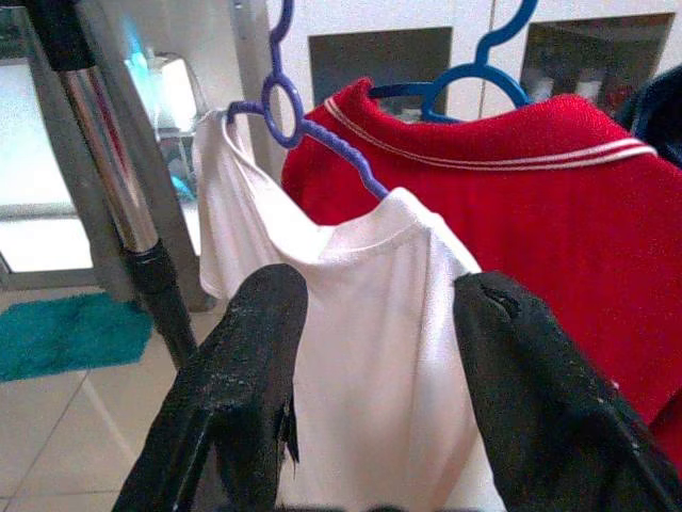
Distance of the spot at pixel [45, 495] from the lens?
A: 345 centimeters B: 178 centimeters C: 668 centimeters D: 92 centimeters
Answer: D
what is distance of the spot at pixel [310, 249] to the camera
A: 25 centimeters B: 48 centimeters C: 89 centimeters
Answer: A
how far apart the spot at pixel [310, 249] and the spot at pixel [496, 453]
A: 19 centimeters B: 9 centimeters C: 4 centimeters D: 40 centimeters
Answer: A
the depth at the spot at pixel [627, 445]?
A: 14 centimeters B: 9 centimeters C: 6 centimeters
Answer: C
